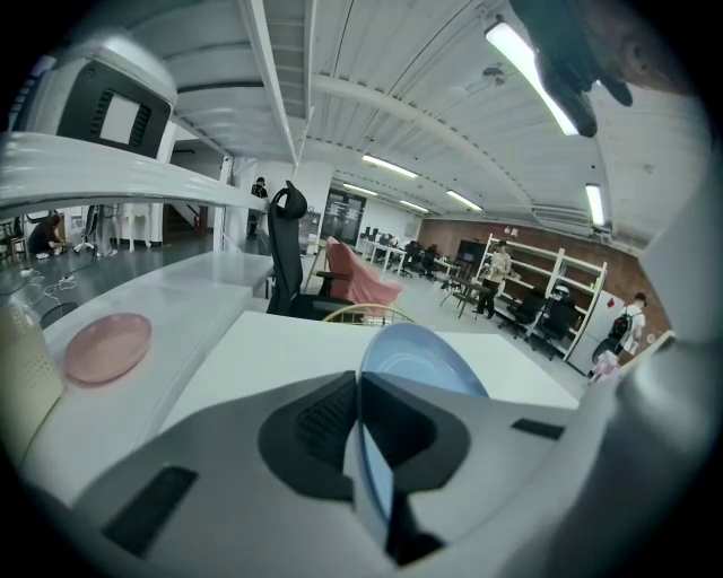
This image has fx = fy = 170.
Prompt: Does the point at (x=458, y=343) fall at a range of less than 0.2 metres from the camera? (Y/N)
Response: N

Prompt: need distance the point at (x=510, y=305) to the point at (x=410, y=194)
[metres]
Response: About 4.20 metres

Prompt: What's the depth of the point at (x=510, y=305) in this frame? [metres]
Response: About 3.19 metres

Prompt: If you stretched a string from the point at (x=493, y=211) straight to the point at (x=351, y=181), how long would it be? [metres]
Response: About 4.51 metres

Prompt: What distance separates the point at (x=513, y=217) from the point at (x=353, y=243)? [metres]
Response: About 4.89 metres

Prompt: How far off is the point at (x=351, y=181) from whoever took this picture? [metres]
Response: About 4.77 metres

